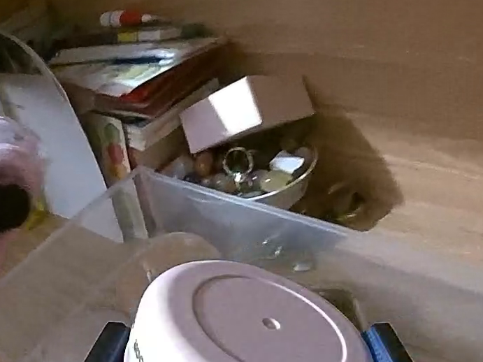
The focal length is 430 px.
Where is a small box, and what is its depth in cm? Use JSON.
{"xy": [245, 110], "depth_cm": 27.9}
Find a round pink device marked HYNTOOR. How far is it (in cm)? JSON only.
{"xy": [245, 360], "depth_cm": 8.7}
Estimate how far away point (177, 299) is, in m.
0.098
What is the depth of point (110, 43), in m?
0.328
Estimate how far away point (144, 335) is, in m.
0.090
